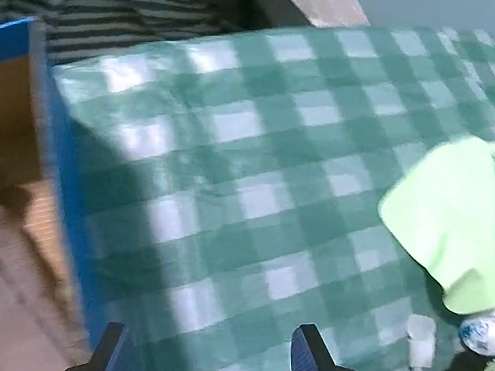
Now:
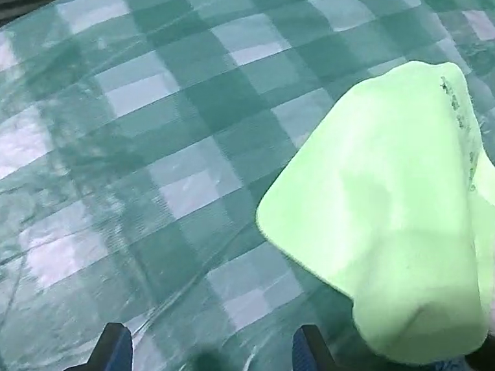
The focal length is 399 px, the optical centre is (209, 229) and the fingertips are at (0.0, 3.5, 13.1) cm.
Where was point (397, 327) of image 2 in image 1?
[449, 294]
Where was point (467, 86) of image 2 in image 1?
out of view
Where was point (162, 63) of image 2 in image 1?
[333, 99]
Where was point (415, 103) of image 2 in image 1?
[473, 164]
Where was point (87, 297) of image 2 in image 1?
[276, 231]
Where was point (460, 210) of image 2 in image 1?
[490, 235]
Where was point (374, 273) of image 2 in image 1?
[440, 258]
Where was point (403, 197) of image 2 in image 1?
[460, 220]
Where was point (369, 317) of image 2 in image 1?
[435, 284]
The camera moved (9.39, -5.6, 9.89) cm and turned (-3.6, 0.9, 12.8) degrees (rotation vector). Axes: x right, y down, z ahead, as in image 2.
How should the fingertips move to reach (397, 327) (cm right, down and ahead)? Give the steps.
Match in image 1: (449, 294)
Lens distortion: too large to triangulate
Depth by eye ≈ 13.7 cm
Right of the camera ≈ 7.2 cm
Down from the camera ≈ 3.7 cm
From the fingertips = (right, down, depth) - fingertips = (7.2, 3.7, 13.7) - (0.0, 3.5, 13.1) = (7.2, 0.2, 0.6) cm
Is that point where the fingertips would close? no
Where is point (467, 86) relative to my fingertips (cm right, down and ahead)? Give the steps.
Match in image 1: out of view, so can't triangulate
Depth by eye ≈ 19.9 cm
Right of the camera ≈ 16.1 cm
Down from the camera ≈ -9.0 cm
From the fingertips = (right, down, depth) - fingertips = (16.1, -9.0, 19.9) - (0.0, 3.5, 13.1) = (16.1, -12.5, 6.8) cm
Is that point where the fingertips would close? no
